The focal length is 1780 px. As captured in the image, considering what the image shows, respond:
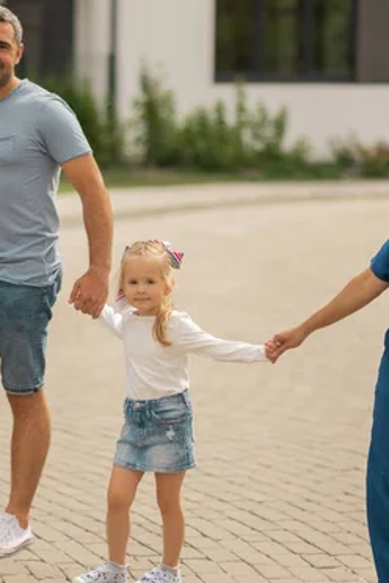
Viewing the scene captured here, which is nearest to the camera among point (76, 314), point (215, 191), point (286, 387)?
point (286, 387)

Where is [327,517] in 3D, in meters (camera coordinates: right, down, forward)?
(0.54, 0.93, 7.30)

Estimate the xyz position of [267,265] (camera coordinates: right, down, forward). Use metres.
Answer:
(0.70, -0.25, 17.03)

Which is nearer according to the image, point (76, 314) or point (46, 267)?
point (46, 267)

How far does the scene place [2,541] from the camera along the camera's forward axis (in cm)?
654

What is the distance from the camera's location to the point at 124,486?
19.9ft

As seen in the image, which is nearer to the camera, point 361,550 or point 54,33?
point 361,550

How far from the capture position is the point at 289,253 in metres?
18.1

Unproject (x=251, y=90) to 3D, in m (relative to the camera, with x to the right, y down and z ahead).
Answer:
(1.09, -3.84, 34.08)

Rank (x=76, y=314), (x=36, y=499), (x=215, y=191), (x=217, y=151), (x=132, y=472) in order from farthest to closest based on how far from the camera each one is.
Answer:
(x=217, y=151) > (x=215, y=191) > (x=76, y=314) > (x=36, y=499) > (x=132, y=472)

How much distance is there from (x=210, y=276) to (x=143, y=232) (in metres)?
4.24

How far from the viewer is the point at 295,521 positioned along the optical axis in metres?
7.23

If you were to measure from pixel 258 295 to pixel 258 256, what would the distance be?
3.01 m

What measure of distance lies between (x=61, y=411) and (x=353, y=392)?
1806 millimetres

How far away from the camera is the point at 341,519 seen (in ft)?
23.9

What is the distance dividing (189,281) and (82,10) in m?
19.8

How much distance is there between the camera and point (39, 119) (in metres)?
6.32

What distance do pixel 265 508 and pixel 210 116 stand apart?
26.2m

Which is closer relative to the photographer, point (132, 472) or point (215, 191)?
point (132, 472)

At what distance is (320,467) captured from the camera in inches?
329

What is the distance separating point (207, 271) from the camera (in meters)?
16.4

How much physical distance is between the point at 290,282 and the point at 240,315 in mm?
2162

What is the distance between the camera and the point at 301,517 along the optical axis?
287 inches
